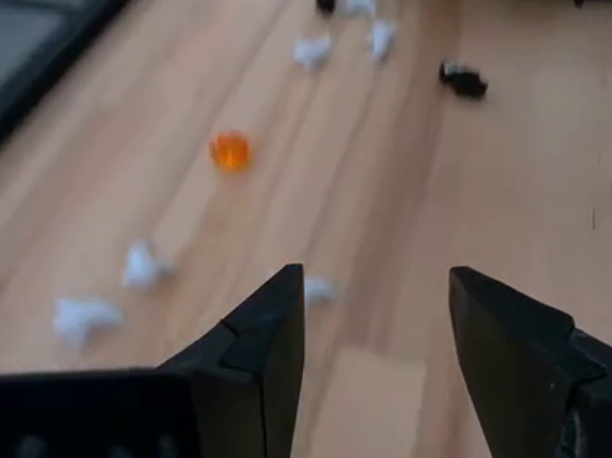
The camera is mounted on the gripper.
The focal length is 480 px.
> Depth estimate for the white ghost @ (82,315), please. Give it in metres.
0.231 metres
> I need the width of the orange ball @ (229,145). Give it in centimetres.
2.3 centimetres
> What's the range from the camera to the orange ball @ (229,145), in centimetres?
28.5 centimetres
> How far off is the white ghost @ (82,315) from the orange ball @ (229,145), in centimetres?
12.0 centimetres
